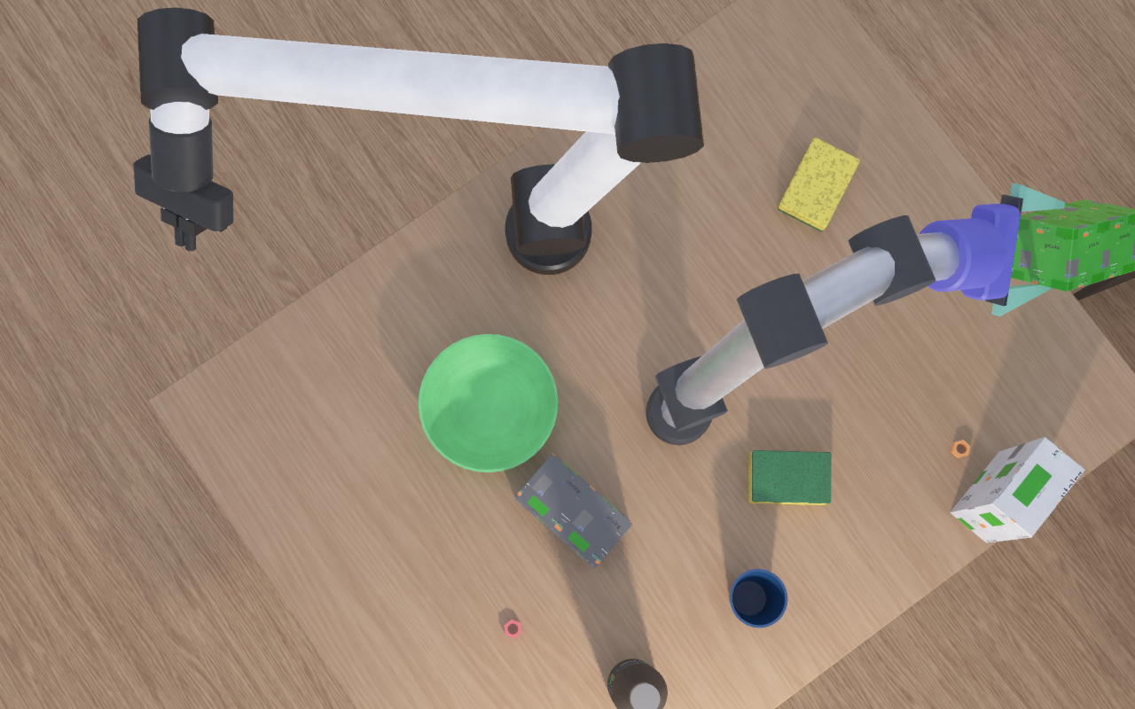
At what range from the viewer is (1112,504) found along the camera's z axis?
2604 mm

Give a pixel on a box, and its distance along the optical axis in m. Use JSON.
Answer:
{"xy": [1075, 245], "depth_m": 1.435}

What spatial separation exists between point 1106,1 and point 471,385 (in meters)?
1.725

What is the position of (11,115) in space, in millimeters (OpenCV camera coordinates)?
(-1059, -455, 2707)

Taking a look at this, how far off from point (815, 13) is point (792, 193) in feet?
0.817

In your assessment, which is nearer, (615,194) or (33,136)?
(615,194)

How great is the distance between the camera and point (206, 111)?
1.544m

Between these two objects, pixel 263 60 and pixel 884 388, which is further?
pixel 884 388

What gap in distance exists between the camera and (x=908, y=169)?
5.836ft

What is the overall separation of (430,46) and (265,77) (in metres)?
1.334

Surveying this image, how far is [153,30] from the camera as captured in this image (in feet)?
4.862

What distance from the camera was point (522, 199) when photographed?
162.8 cm

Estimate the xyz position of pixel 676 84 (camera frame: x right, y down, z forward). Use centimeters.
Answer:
(9.8, -24.5, 128.9)

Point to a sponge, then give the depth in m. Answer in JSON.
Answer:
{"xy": [818, 184], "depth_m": 1.748}

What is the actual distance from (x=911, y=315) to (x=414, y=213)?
1.196m

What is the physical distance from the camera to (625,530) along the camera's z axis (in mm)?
1628

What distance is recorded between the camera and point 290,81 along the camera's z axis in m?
1.433

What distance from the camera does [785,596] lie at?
1.606 meters
